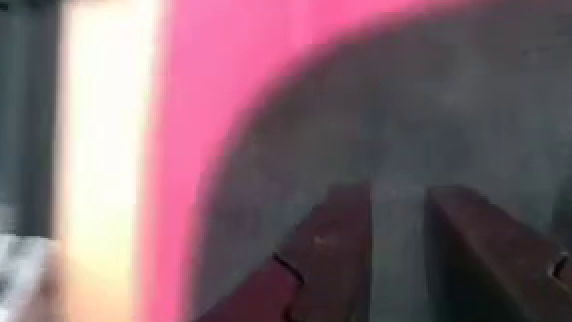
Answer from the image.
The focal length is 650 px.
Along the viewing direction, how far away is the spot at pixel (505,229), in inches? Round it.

Approximately 3 in.

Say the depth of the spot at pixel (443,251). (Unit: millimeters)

93 mm from the camera.

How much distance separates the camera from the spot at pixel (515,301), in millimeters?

I'd estimate 67 mm.

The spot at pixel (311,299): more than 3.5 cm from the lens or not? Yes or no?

yes

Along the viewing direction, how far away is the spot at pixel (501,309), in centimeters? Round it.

About 7 cm from the camera.

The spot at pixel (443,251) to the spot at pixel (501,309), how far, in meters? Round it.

Around 0.02 m.

